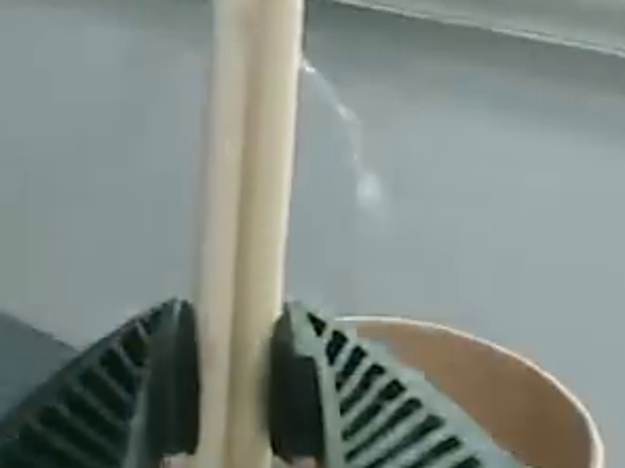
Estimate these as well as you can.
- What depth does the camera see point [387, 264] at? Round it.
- 47 cm or so.
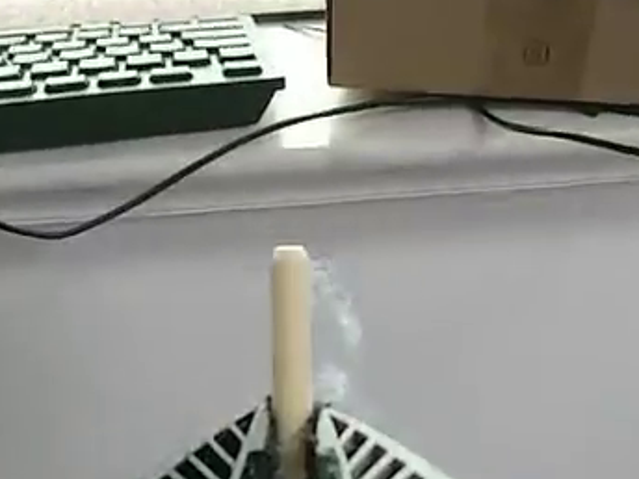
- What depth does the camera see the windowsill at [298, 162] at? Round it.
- 32 cm or so.
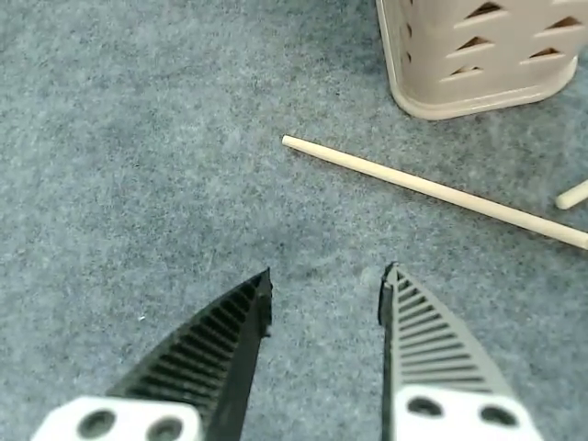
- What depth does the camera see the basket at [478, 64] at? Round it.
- 14 cm or so.
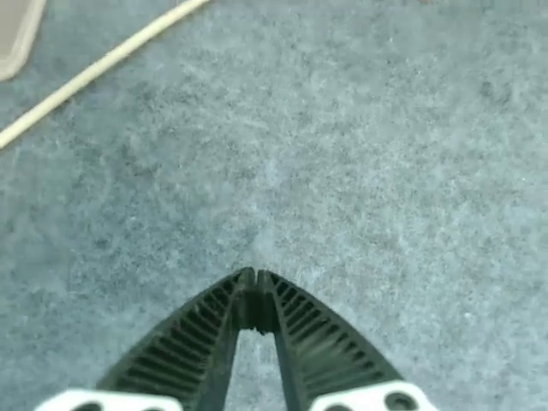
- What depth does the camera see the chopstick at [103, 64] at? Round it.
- 20 cm or so.
